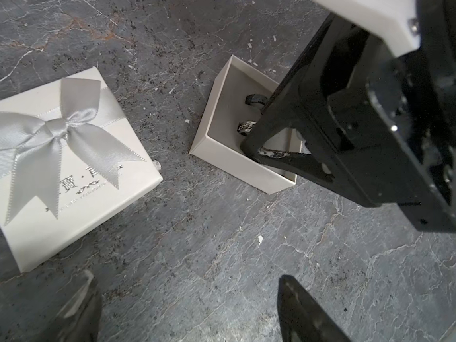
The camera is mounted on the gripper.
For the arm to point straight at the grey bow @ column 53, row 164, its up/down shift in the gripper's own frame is 22 mm up.
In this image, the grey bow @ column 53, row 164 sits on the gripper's left.
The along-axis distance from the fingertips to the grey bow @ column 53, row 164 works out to 49 mm.
